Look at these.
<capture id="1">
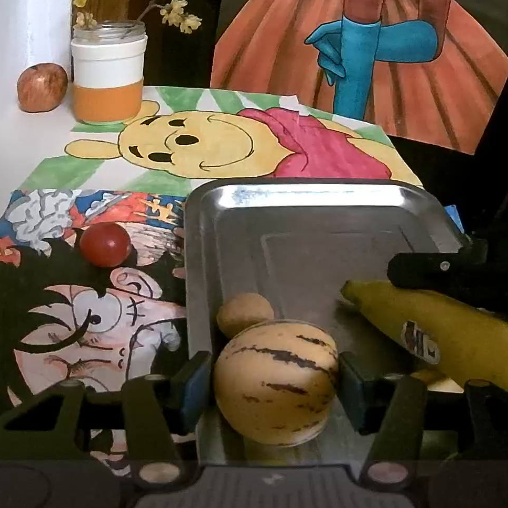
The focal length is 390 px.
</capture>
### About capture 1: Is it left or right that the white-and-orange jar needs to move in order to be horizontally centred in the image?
Right.

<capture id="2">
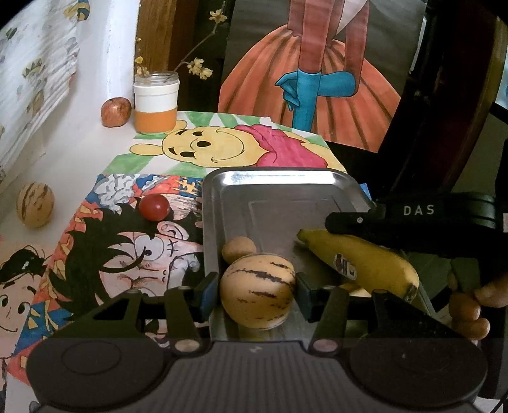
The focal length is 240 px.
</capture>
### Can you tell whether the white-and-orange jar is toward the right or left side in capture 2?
Left.

